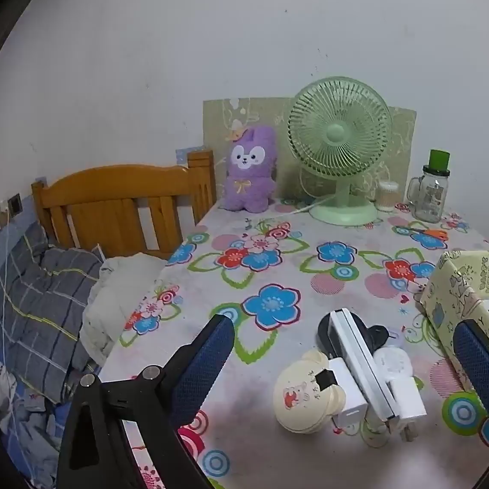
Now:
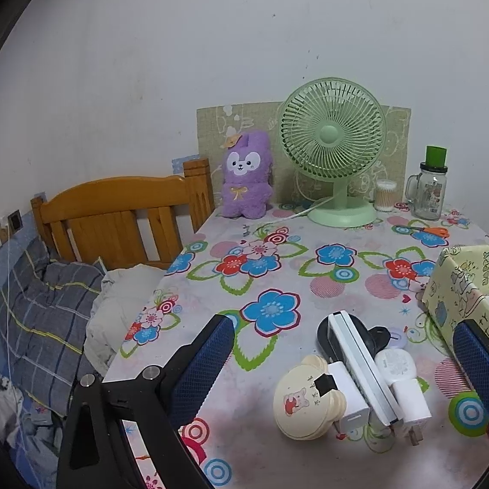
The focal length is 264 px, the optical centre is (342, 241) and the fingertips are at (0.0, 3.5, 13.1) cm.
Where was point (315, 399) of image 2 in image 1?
[315, 393]
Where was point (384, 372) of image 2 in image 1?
[382, 369]
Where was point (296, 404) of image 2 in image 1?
[296, 397]
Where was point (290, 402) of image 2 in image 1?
[290, 395]
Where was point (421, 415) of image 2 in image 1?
[416, 412]
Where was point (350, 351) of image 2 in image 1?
[350, 348]
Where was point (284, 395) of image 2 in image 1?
[284, 388]
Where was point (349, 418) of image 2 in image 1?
[347, 413]
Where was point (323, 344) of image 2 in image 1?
[323, 340]
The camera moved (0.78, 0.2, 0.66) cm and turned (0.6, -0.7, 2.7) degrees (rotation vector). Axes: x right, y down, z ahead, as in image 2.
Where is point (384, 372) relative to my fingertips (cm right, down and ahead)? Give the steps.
Same point in image 1: (382, 369)
Lens distortion: too large to triangulate
Depth ≈ 24.2 cm
Right of the camera ≈ 4.3 cm
Down from the camera ≈ 13.3 cm
From the fingertips = (right, down, depth) − fingertips = (4.3, 13.3, 24.2) − (0.0, 3.5, 13.1) = (4.3, 9.8, 11.1) cm
Between the fingers? no
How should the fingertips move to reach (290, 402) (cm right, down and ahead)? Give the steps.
Same point in image 1: (290, 395)
Lens distortion: too large to triangulate
Depth ≈ 20.1 cm
Right of the camera ≈ -4.6 cm
Down from the camera ≈ 14.3 cm
From the fingertips = (right, down, depth) − fingertips = (-4.6, 14.3, 20.1) − (0.0, 3.5, 13.1) = (-4.6, 10.8, 7.0) cm
Between the fingers? no
